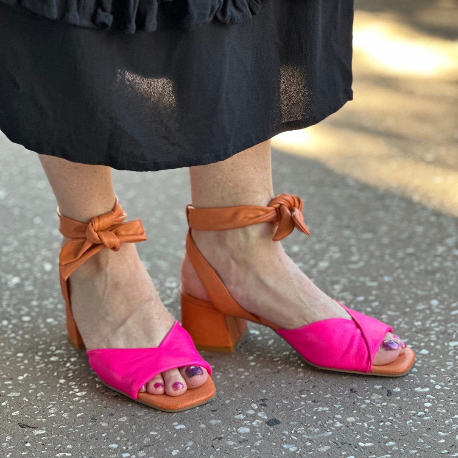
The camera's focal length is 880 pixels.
What's the span of the square toe sandal located at 305,339 along its longest direction? (Unit: centimetres) No need to be exact.
Best guess, 26 centimeters.
